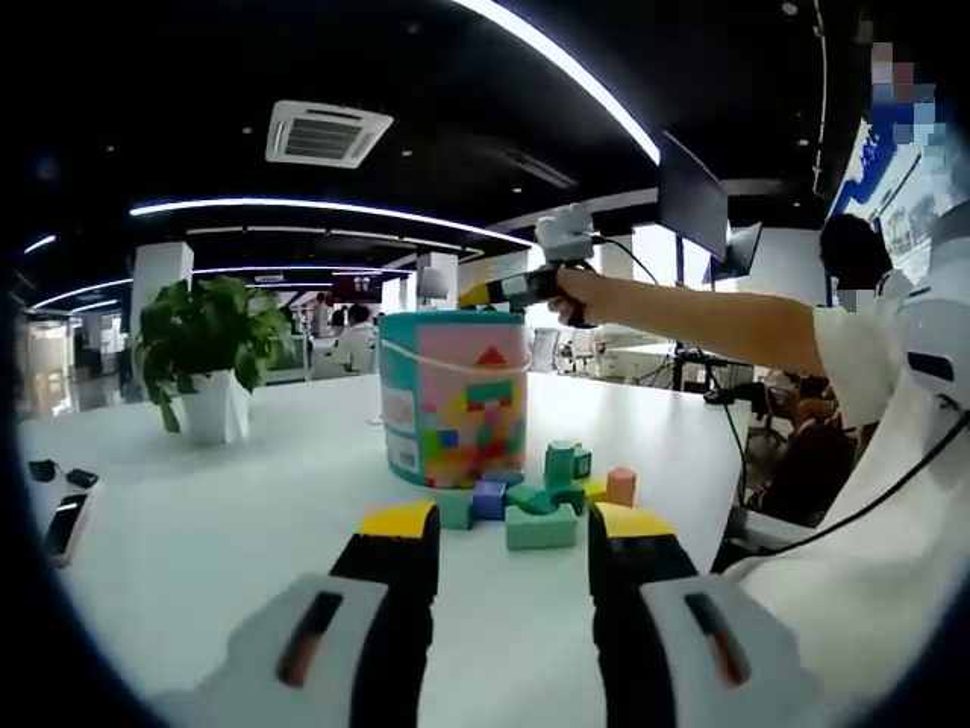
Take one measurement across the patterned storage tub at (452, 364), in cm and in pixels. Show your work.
True size ≈ 17.0 cm
Opposite edges: (382, 399), (525, 399)
Size in the image = 525 - 382 = 143 px
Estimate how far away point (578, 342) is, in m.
4.558
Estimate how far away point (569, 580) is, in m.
0.204
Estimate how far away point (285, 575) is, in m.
0.171
